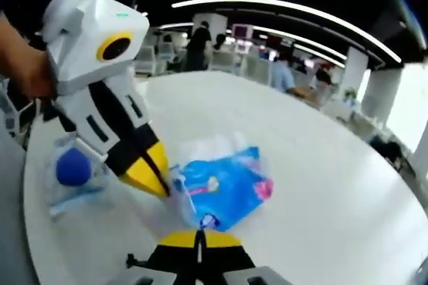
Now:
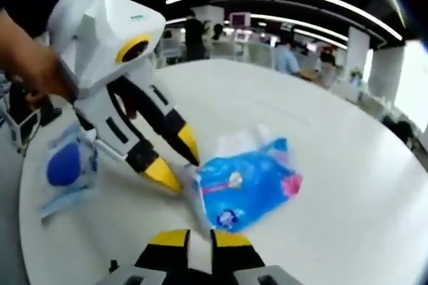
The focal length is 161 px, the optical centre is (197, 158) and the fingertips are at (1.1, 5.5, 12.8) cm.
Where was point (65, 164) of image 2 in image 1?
[75, 166]
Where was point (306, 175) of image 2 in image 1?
[277, 182]
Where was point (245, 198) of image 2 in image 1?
[222, 201]
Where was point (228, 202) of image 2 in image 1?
[208, 205]
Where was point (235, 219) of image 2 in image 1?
[217, 222]
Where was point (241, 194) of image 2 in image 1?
[218, 197]
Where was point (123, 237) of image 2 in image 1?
[130, 238]
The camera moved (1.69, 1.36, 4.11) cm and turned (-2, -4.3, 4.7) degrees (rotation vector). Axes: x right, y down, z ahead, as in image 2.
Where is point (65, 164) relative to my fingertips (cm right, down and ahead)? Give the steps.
Match in image 1: (75, 166)
Lens distortion: too large to triangulate
Depth ≈ 19.9 cm
Right of the camera ≈ -21.9 cm
Down from the camera ≈ 1.0 cm
From the fingertips = (right, down, depth) − fingertips = (-21.9, 1.0, 19.9) − (1.1, 5.5, 12.8) = (-23.0, -4.5, 7.1) cm
Between the fingers? no
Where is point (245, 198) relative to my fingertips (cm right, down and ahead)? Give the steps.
Match in image 1: (222, 201)
Lens distortion: small
Corrected for the turn = (222, 201) rotated by (2, 4.3, -4.7) degrees = (238, 193)
Parallax in x = 238 − 245 = -7 px, too small to triangulate
Depth ≈ 14.8 cm
Right of the camera ≈ 4.7 cm
Down from the camera ≈ 3.8 cm
From the fingertips = (right, down, depth) − fingertips = (4.7, 3.8, 14.8) − (1.1, 5.5, 12.8) = (3.6, -1.7, 2.0) cm
Between the fingers? no
